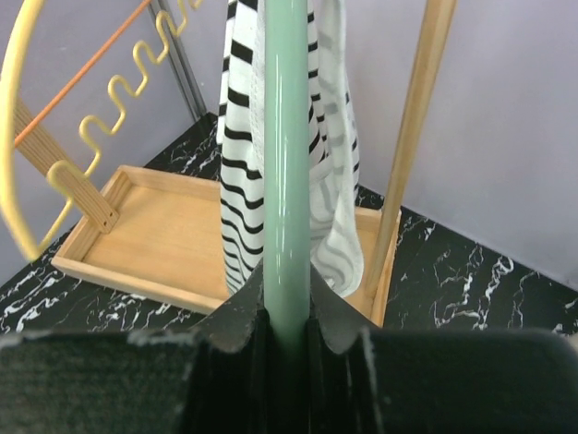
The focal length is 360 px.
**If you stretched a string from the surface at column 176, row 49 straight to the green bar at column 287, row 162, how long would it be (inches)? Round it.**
31 in.

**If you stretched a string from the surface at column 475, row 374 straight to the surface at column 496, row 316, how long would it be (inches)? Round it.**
25 in.

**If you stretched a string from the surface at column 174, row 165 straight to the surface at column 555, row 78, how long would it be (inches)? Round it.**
27 in.

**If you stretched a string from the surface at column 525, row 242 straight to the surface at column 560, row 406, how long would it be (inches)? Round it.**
26 in.

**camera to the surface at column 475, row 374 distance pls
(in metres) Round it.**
0.03 m.

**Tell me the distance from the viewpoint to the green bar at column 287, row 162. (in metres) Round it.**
0.09 m.

